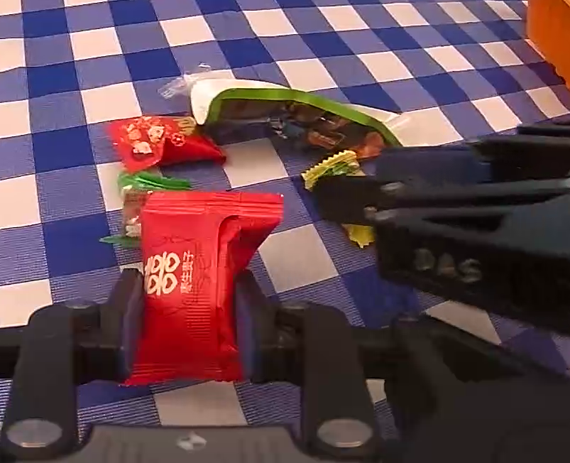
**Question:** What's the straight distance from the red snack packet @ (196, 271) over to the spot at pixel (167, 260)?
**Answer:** 0.9 cm

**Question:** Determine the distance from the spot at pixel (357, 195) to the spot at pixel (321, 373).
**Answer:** 11.5 cm

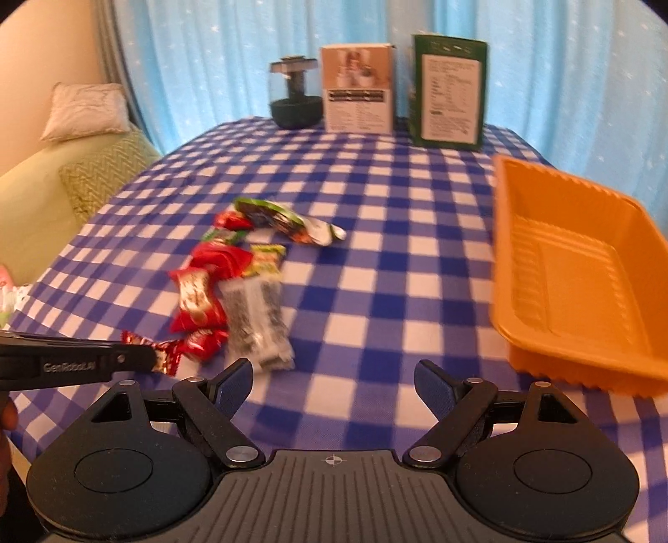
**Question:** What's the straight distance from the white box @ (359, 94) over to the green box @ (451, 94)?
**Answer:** 18.0 cm

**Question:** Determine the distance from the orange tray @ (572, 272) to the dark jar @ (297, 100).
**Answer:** 61.6 cm

